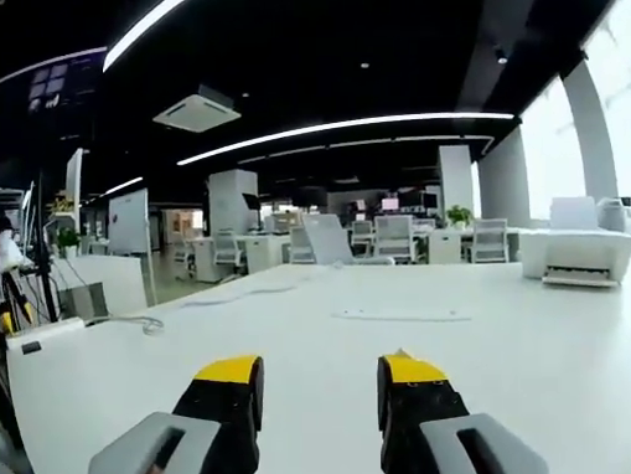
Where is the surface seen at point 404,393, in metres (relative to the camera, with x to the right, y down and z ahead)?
(0.030, 0.053, 0.073)

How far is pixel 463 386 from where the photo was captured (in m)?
0.23

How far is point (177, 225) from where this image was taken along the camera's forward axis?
16.214 feet

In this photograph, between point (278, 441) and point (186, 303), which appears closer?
point (278, 441)

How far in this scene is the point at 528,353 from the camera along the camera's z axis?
253 millimetres

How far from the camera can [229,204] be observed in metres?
5.27

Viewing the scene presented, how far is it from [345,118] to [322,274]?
3.69 m

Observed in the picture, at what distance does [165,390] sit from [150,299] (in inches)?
90.93

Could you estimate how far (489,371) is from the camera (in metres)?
0.24

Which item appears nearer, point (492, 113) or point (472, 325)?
point (472, 325)

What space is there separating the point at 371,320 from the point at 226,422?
462mm

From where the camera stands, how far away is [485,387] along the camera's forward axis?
21.6cm

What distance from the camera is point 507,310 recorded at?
421 mm

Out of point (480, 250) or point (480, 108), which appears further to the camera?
point (480, 108)

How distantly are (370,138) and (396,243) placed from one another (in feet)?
9.20

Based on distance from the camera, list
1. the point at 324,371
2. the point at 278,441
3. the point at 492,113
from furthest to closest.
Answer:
the point at 492,113 → the point at 324,371 → the point at 278,441

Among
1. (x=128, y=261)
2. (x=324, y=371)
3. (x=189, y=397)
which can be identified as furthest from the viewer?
(x=128, y=261)

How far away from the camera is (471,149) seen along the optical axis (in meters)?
4.93

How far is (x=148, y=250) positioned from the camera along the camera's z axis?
202.3cm

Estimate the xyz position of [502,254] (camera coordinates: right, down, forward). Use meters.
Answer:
(2.253, 0.211, 2.563)

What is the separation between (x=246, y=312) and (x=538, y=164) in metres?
4.37

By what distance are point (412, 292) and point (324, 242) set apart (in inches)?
36.70

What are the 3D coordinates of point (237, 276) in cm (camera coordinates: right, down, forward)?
(-129.0, 64.2, 415.4)
